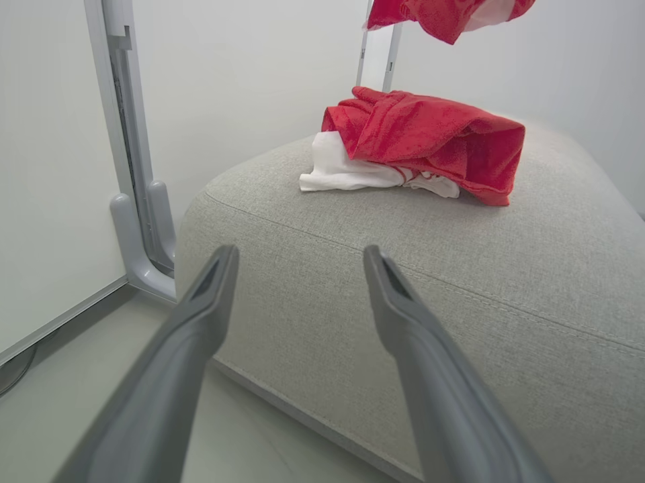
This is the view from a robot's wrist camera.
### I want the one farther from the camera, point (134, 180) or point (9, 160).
point (134, 180)

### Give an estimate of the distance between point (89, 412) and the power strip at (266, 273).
not found

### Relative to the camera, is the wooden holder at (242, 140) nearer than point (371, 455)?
no wooden holder in view

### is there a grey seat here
yes

